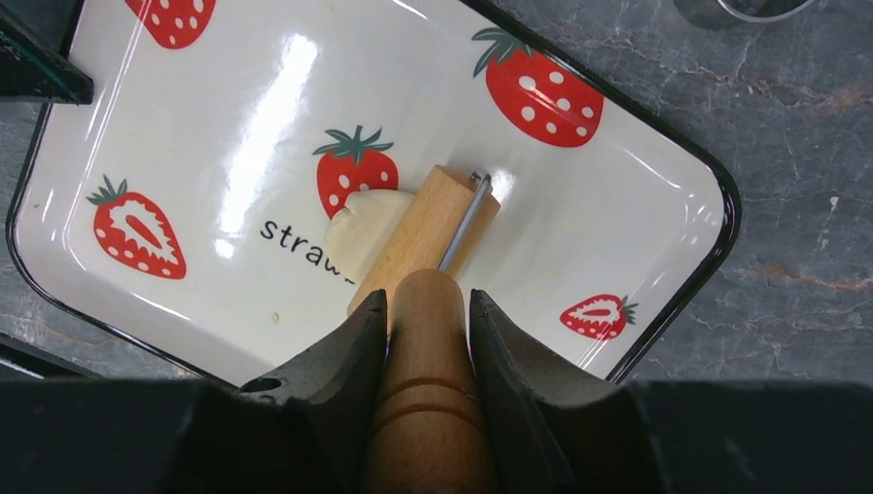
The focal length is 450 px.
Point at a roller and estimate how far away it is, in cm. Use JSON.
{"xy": [424, 228], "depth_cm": 21.7}
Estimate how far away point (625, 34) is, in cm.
22.8
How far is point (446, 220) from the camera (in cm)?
21.6
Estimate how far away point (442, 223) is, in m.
0.216
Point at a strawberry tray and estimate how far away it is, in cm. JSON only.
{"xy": [587, 221], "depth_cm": 25.6}
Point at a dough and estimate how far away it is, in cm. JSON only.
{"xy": [365, 228], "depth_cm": 24.8}
